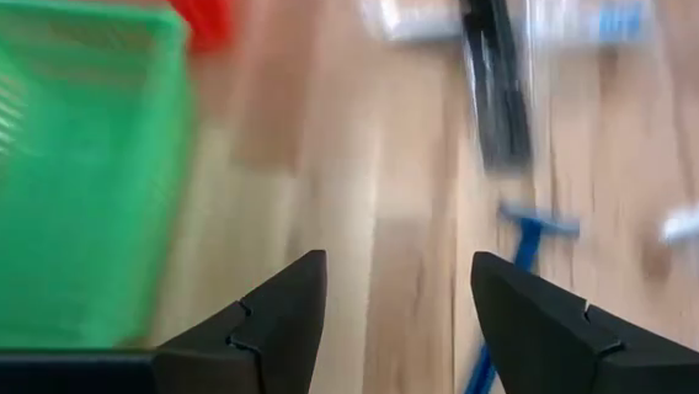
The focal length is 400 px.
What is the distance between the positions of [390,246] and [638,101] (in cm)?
18.0

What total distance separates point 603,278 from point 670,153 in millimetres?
92

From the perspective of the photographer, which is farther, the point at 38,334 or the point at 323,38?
the point at 323,38

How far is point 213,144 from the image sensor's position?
221 mm

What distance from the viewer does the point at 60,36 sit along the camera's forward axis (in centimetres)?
19.7

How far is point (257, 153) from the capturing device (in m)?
0.220

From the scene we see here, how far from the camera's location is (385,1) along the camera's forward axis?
253 mm

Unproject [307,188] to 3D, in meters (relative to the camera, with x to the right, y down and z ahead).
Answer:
(-0.022, -0.004, 0.215)

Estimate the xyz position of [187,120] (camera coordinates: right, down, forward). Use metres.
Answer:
(-0.086, -0.041, 0.216)

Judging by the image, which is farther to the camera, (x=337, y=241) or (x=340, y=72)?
(x=340, y=72)

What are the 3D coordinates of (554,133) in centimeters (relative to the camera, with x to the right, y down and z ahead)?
(12.0, -3.7, 22.9)

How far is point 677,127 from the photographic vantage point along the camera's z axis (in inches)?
9.14

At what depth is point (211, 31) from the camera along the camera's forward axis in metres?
0.221

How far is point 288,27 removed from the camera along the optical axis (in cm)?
24.6

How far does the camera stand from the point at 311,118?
228mm

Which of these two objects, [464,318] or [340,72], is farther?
[340,72]

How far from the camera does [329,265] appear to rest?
0.203 meters

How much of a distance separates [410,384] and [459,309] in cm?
4.3

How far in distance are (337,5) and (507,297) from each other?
22.4cm

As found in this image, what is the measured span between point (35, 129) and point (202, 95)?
87 millimetres

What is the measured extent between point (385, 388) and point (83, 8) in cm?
22.0
